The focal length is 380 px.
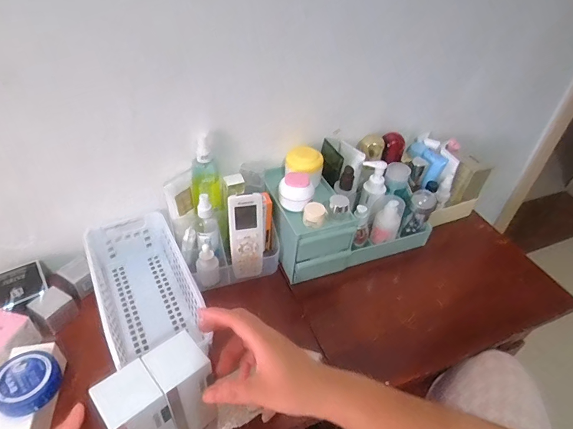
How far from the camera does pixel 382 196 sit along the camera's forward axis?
664 mm

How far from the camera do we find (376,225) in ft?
2.214

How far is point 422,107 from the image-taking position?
2.933ft

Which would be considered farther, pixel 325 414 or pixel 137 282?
pixel 137 282

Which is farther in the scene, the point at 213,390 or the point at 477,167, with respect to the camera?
the point at 477,167

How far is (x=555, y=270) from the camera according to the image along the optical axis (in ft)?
5.272

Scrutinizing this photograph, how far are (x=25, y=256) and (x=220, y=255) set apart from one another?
30.7 centimetres

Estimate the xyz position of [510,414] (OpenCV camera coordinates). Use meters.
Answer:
(0.305, 0.272, 0.513)

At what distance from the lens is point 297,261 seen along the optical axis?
605mm

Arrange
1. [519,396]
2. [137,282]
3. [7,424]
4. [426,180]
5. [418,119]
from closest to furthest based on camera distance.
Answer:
[7,424], [519,396], [137,282], [426,180], [418,119]

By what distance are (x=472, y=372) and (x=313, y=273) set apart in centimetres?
27.5

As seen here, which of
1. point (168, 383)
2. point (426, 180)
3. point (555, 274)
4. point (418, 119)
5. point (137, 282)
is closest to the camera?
point (168, 383)

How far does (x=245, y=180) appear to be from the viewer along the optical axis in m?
0.652

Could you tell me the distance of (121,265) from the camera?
645 mm

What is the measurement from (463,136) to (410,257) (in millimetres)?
632

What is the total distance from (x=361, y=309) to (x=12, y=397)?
1.795 feet

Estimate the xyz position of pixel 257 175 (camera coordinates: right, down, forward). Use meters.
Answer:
(-0.049, -0.065, 0.639)

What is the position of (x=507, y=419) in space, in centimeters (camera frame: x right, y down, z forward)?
(29.8, 27.7, 50.9)

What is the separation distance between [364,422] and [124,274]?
1.476ft

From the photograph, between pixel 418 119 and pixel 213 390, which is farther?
pixel 418 119

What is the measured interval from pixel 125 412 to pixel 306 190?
377 mm

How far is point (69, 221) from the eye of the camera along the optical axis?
0.616m

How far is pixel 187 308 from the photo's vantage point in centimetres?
58.6
